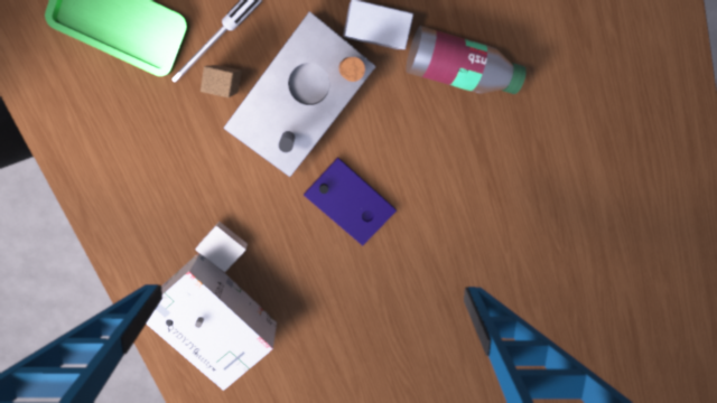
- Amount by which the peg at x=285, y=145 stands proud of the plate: 0.05m
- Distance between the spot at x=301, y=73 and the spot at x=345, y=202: 0.15m
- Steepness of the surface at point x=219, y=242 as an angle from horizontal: 0 degrees
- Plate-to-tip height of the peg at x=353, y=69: 0.04m
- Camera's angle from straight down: 16 degrees
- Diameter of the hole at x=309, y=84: 0.04m
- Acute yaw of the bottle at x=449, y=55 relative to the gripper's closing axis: 14 degrees
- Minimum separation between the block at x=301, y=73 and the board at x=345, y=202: 0.03m
